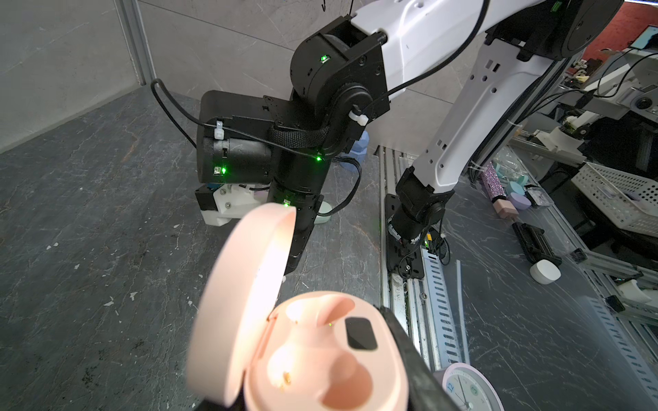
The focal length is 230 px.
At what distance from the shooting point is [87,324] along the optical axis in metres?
0.279

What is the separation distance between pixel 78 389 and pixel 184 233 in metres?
0.195

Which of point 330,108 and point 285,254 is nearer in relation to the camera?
point 285,254

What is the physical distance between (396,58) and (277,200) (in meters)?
0.164

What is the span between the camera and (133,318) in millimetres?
294

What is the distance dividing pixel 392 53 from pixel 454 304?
414mm

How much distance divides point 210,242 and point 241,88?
0.488 m

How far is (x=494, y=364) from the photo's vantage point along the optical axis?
0.357 metres

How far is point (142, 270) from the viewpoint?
33.4 centimetres

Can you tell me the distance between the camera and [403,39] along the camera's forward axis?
6.84 inches

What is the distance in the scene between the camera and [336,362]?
0.062 m

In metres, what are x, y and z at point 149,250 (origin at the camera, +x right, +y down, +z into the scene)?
(-0.277, 0.081, 0.355)

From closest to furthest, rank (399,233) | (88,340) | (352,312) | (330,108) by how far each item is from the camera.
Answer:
(352,312) → (330,108) → (88,340) → (399,233)

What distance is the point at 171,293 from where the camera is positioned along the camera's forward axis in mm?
323

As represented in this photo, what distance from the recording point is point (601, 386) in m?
0.376

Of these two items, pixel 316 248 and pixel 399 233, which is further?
pixel 399 233

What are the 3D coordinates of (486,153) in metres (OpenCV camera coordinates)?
(0.468, -0.113, 0.684)

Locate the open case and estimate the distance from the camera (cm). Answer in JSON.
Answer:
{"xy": [313, 355], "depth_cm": 6.3}
